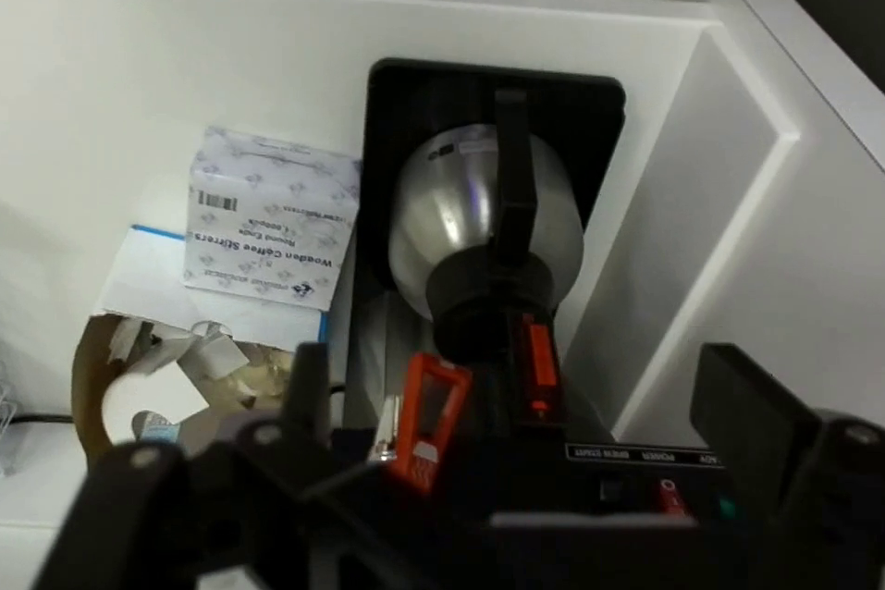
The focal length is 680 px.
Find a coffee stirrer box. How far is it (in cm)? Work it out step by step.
Pixel: (272, 222)
Endpoints: (187, 203), (349, 237)
Span in pixels = sqrt((349 - 187)**2 + (237 - 203)**2) = 166 px
True span ~ 14.2 cm
Distance from the camera = focal length * true span / span in pixels = 680 * 14.2 / 166 = 58.2 cm
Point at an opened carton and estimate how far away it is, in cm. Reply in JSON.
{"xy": [193, 392], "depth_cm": 71.9}
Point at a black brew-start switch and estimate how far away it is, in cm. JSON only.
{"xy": [609, 490], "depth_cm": 31.2}
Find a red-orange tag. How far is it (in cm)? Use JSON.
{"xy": [431, 421], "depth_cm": 28.7}
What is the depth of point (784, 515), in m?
0.09
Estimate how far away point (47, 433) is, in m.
0.94
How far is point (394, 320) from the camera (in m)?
0.66
